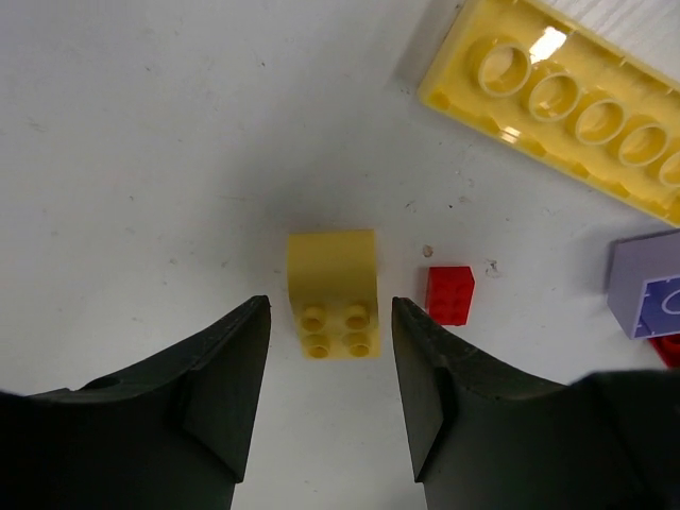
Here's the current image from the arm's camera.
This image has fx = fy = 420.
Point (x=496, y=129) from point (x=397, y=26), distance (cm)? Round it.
The distance is about 4 cm.

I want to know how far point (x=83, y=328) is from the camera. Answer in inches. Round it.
I'd say 8 in.

